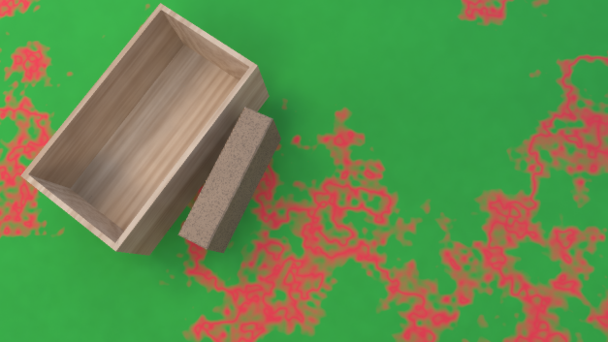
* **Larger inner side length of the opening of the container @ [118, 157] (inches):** 4.7
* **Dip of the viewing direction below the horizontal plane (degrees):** 76
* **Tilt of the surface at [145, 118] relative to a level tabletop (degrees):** 0
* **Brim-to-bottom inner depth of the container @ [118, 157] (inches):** 1.6
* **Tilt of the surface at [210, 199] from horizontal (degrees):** 0
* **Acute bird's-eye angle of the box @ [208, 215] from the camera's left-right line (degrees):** 64
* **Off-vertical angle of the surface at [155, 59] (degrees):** 0
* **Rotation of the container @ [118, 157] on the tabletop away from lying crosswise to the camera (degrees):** 54
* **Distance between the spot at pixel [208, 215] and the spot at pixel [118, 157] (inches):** 3.6
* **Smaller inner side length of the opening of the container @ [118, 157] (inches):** 2.6
